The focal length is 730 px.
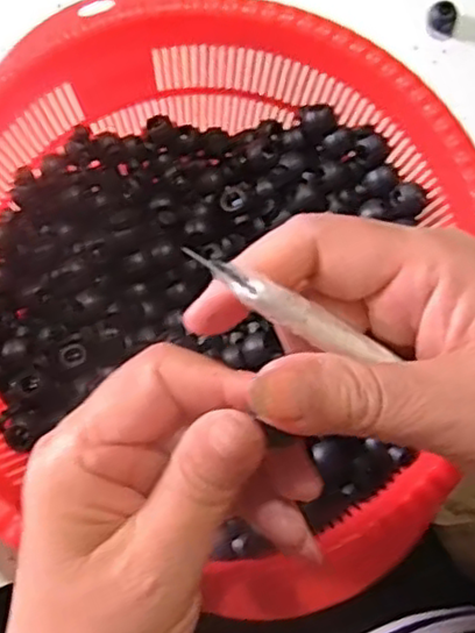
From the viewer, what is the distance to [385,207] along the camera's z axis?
31.8 centimetres

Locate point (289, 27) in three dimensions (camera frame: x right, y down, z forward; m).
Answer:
(0.021, -0.120, 0.302)

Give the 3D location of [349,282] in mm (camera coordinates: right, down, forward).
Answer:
(30, -9, 199)

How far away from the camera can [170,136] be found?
35.0 centimetres

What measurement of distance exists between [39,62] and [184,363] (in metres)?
0.163

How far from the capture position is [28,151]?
0.326 m

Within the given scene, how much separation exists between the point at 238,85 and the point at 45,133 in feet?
0.298

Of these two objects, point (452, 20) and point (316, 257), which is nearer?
point (316, 257)

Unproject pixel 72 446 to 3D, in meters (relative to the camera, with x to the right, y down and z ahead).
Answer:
(-0.044, 0.035, 0.196)

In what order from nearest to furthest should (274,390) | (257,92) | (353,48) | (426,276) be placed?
1. (274,390)
2. (426,276)
3. (353,48)
4. (257,92)

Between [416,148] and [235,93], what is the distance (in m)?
0.088

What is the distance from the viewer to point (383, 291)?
20.0cm

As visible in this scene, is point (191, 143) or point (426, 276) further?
point (191, 143)

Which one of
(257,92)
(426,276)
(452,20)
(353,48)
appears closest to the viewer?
(426,276)

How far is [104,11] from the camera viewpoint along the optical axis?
30.1cm

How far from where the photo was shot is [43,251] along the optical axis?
32.6 cm

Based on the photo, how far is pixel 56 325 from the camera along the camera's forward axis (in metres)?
0.327

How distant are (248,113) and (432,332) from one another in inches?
7.47

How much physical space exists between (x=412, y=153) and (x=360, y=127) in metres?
0.026

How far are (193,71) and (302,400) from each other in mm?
211

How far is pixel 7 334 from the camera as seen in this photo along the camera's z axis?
0.315m

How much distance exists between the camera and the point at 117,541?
0.194 m

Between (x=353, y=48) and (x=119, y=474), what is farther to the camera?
(x=353, y=48)
